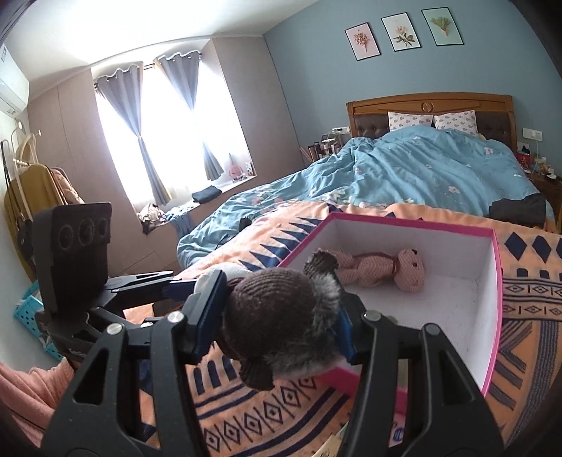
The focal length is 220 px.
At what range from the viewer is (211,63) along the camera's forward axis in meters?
2.08

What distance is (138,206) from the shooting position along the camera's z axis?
6.714 feet

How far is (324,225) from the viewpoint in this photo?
36.8 centimetres

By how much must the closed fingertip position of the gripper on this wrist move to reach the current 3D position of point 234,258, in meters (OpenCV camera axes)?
(-0.102, 0.064, 0.426)

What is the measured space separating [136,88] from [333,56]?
7.325 ft

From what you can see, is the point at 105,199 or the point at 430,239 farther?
the point at 105,199

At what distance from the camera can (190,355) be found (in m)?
0.06

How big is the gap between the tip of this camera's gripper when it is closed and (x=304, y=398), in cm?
20.8

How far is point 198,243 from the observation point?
41.08 inches

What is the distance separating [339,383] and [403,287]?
0.18m

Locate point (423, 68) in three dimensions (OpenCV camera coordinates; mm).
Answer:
(1363, -1368, 1206)

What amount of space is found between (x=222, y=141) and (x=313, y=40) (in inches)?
67.61

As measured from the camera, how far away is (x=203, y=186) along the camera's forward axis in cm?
254.2

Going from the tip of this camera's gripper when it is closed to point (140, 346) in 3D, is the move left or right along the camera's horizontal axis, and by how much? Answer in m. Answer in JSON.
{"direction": "left", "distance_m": 0.050}

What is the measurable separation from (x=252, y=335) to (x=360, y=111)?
2.38m

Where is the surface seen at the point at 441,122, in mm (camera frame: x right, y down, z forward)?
(1362, -784, 1202)

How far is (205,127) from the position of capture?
2.36 metres

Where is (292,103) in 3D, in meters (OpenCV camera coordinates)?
(0.268, -1.590, 2.640)

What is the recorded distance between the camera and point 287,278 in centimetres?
10.0

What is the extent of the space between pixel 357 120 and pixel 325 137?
1.810 ft

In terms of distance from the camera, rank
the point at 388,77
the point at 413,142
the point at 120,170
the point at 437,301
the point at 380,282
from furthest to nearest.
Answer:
the point at 120,170 > the point at 388,77 > the point at 413,142 > the point at 380,282 > the point at 437,301

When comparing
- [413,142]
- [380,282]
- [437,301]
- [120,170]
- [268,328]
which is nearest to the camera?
[268,328]

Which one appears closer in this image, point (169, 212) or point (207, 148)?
point (169, 212)

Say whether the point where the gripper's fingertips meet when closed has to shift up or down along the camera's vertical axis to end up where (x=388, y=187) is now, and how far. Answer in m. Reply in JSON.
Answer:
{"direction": "up", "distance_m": 0.185}

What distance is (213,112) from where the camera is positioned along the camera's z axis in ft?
7.75

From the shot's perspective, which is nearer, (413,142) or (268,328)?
(268,328)

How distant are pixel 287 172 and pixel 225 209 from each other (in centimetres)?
182.0
